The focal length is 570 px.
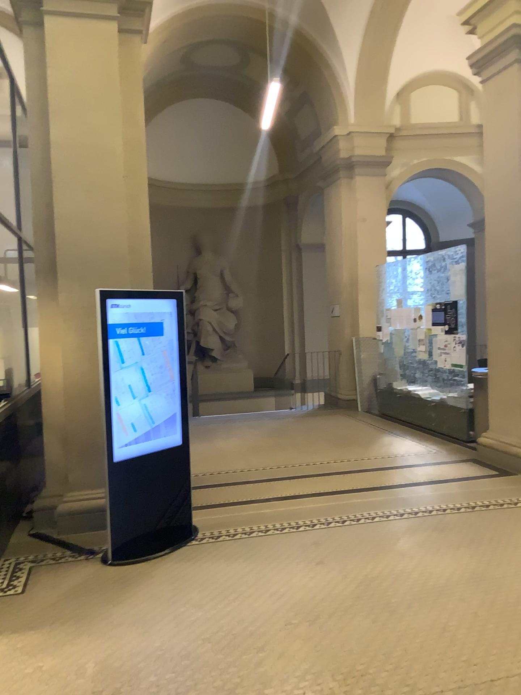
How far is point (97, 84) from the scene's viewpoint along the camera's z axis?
4438 mm

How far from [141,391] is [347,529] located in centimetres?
182

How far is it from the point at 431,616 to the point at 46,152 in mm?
4050

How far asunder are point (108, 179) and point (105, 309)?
1258mm

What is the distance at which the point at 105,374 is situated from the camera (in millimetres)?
3840

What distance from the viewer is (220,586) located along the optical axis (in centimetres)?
338

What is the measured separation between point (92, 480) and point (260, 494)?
4.68 ft

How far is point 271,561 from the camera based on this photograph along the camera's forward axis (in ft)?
12.1

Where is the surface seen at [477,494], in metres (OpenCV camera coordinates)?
(1.81, 1.28, 4.77)

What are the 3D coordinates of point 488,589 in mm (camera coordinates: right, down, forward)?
(1288, 1400, 3227)

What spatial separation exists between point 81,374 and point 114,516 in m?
1.19

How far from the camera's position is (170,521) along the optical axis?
4129mm

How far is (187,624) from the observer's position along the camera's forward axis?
2.97 metres

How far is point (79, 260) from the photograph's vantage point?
442cm

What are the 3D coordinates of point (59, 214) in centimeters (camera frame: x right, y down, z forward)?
(-153, -96, 439)

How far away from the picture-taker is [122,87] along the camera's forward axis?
4523 millimetres

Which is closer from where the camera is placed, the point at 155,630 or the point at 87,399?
the point at 155,630

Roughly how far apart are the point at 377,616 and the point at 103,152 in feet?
12.3

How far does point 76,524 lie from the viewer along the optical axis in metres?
4.35
